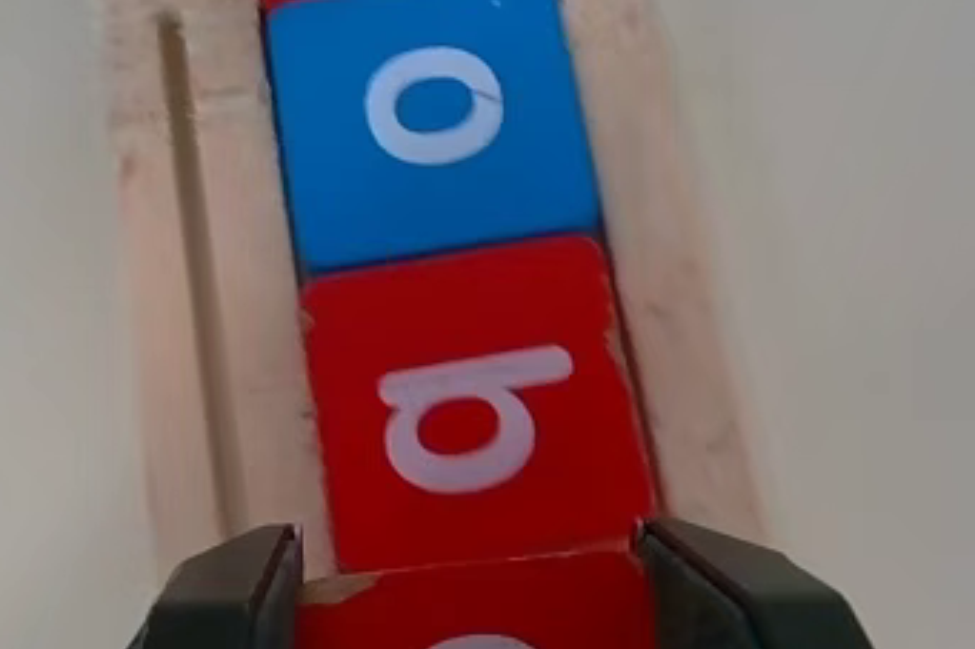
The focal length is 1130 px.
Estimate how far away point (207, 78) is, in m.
0.126
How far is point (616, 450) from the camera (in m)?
0.110
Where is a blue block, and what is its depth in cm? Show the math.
Location: (473, 152)
Edge pixels: (282, 140), (575, 94)
Span in pixels = sqrt((575 - 282)^2 + (140 - 94)^2) = 297 px
Physical span ≈ 3.1 cm
Distance = focal length * physical span / span in pixels = 1130 * 3.1 / 297 = 11.8 cm
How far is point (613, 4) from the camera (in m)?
0.128
